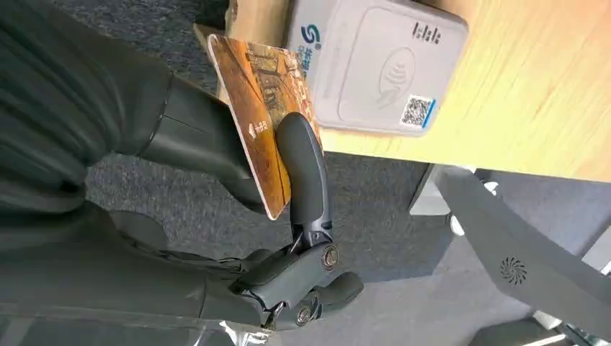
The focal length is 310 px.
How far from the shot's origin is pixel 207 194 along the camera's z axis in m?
1.075

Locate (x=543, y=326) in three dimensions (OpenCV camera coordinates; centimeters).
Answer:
(243.4, 155.4, 316.1)

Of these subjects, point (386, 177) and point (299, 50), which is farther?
point (386, 177)

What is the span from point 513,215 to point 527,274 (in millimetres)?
276

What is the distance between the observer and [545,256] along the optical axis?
1050 mm

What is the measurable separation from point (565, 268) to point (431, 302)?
1.345 metres

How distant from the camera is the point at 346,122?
211 millimetres

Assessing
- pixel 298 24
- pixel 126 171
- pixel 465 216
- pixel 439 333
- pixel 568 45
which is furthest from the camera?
pixel 439 333

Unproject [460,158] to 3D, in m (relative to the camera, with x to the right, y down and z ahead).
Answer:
(0.156, -0.017, 0.313)

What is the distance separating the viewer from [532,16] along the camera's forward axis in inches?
10.08

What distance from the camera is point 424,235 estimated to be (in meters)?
1.733

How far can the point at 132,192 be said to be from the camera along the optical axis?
38.11 inches

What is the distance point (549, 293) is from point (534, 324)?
2.907 metres

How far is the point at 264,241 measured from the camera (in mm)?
1300

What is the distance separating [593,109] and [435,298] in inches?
85.12

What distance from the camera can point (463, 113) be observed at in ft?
0.928

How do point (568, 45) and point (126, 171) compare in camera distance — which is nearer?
point (568, 45)

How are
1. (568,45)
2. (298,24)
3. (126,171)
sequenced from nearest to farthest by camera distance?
(298,24) < (568,45) < (126,171)

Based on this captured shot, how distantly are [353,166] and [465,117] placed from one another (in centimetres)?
100.3

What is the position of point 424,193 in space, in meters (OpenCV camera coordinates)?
(0.568, 0.087, 1.488)

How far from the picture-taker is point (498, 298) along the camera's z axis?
2.692m

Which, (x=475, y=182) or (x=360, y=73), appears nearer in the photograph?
(x=360, y=73)

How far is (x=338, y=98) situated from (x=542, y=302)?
120.9cm
